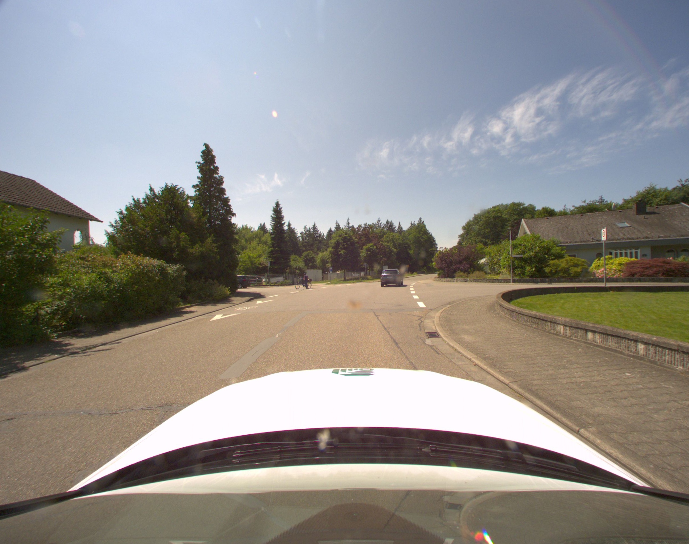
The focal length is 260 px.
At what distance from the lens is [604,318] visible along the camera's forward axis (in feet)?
22.3

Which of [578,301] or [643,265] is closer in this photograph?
[578,301]

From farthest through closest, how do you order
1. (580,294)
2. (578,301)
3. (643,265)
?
1. (643,265)
2. (580,294)
3. (578,301)

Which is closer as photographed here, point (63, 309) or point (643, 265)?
point (63, 309)

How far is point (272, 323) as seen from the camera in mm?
8044

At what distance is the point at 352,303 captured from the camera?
1214 cm

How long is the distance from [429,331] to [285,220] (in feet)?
131

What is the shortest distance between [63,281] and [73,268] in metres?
2.16

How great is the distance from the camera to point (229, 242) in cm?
2087

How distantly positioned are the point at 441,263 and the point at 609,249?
50.7 ft

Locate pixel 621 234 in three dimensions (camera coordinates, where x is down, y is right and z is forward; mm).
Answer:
(-3369, 26112, 24697)

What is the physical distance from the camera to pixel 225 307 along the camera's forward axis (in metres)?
12.7

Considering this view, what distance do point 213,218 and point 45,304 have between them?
13629 millimetres

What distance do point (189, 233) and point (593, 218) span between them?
129 feet

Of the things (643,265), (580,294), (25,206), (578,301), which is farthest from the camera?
(643,265)

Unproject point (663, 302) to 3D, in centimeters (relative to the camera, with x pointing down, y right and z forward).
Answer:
(110, 1086, 892)

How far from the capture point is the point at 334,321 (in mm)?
7884

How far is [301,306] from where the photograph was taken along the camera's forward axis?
38.8 ft

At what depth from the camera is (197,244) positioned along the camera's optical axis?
15.8 meters

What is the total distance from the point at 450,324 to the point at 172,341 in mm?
7088

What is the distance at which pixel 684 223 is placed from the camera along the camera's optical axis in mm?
23799

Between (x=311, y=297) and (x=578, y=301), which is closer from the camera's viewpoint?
(x=578, y=301)

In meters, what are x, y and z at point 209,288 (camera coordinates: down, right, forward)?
(1.02, -8.27, 15.21)
